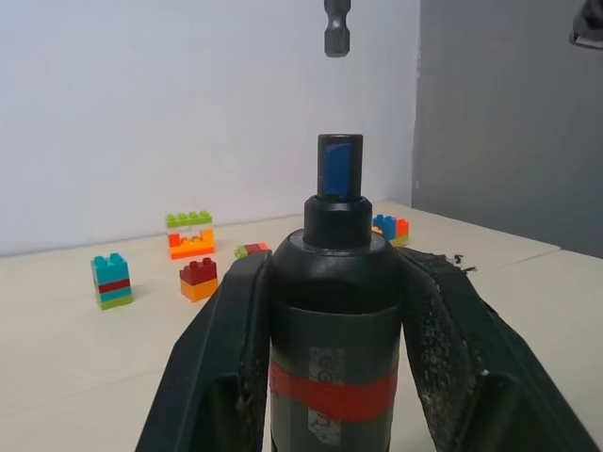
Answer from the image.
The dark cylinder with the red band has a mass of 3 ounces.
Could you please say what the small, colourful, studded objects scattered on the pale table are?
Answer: They are toy building bricks.
What is the depth value of the point at (177, 379) (inches)? Just the number.
Answer: 2.4
In this picture, how far from the camera is the point at (29, 409) (inches)? Just the number.
Answer: 9.4
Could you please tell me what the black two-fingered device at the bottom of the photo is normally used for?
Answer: It is normally used for gripping and holding objects.
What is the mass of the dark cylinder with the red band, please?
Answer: The dark cylinder with the red band has a mass of 3 ounces.
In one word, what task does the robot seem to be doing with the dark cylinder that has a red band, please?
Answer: Grasping
How far from the camera would you say the spot at pixel (332, 330) is (inches)? Just the number.
Answer: 3.2
